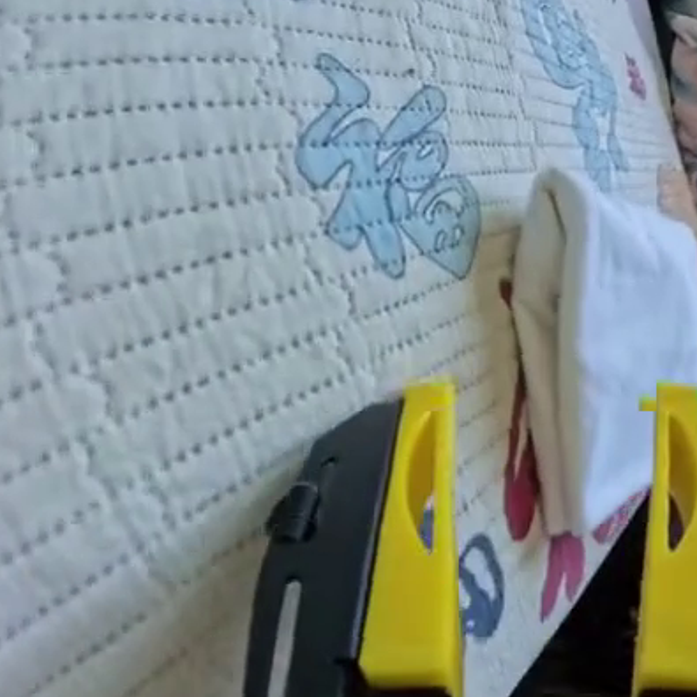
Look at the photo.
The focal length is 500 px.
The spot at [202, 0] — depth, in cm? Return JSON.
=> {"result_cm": 12.3}
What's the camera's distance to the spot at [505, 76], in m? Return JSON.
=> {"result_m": 0.224}
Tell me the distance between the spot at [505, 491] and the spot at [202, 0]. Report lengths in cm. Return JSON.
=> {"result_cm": 20.7}
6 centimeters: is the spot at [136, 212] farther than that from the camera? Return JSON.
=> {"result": true}
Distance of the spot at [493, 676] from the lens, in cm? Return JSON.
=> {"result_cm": 17.4}
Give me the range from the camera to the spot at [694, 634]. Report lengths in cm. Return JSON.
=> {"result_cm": 5.0}
